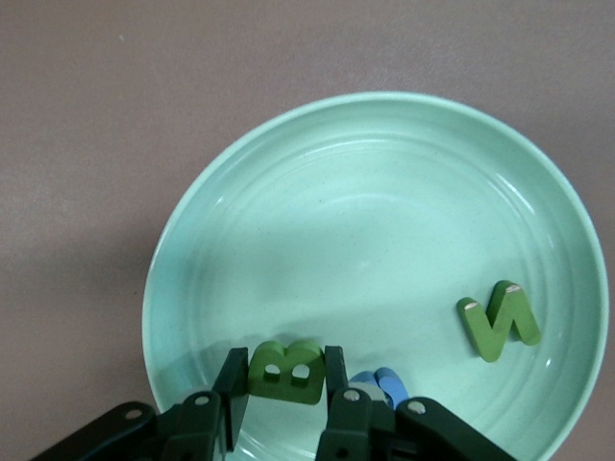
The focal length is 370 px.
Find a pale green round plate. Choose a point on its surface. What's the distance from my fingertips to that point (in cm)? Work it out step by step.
Where the fingertips would meet: at (285, 367), depth ≈ 16.4 cm
Pale green round plate: at (340, 228), depth ≈ 17.1 cm
Ahead = object depth − fingertip depth = 17.1 − 16.4 = 0.7 cm
Right of the fingertips ≈ 2.5 cm
Down from the fingertips ≈ -6.2 cm
Distance = √(ahead² + right² + down²) = √(0.7² + 2.5² + (-6.2)²) = 6.7 cm
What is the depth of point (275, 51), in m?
0.164
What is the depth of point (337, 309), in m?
0.176
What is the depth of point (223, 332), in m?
0.173
